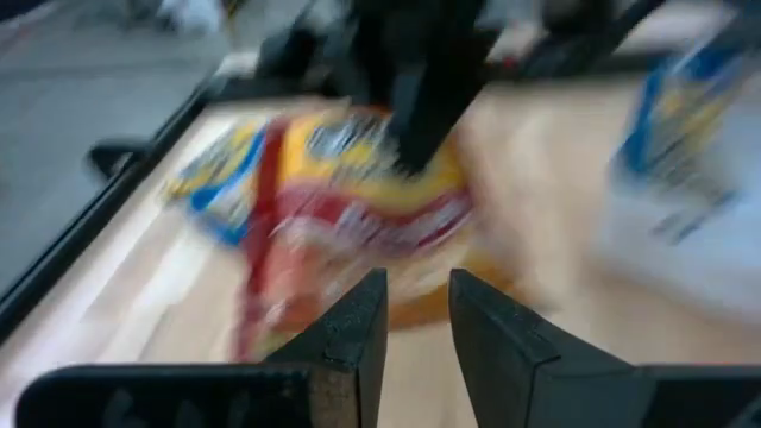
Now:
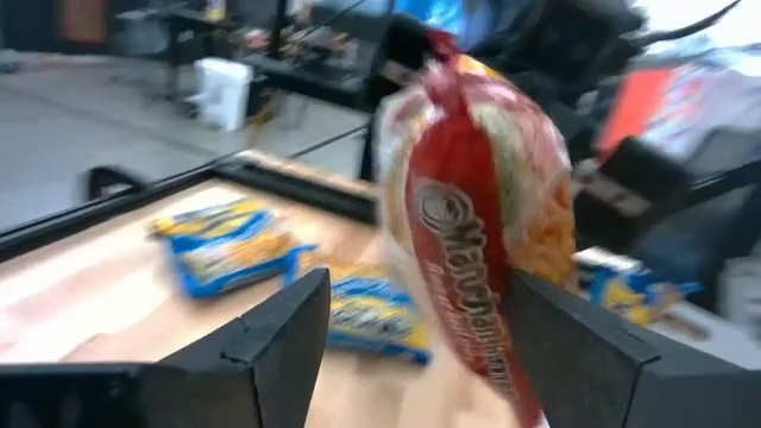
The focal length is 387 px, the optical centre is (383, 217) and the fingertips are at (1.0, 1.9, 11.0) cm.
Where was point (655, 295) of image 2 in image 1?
[730, 74]
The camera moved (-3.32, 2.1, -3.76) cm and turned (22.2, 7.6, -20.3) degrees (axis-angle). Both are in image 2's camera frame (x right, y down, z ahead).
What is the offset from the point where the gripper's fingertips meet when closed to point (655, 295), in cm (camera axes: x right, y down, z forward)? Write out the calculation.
Match in image 1: (730, 74)
Lens distortion: small
Without the rotation = (730, 74) rotated by (-22.2, -7.6, 20.3) degrees = (645, 339)
Parallax in y = 339 - 295 = 44 px
Pixels from centre = 339 - 217 = 122 px
Depth = (focal length * move down - pixels from centre * move ahead) / parallax = (387 * 2.1 - 122 * (-3.76)) / 44 = (812.7 - (-458.72)) / 44 = 1271.42 / 44 = 28.9 cm
Right of the camera: about 20.6 cm
Down from the camera: about 5.9 cm
From the fingertips = (right, down, depth) - fingertips = (20.6, 5.9, 28.9) - (1.0, 1.9, 11.0) = (19.6, 4.0, 17.9) cm
If I closed now, would that point be between the fingertips? no
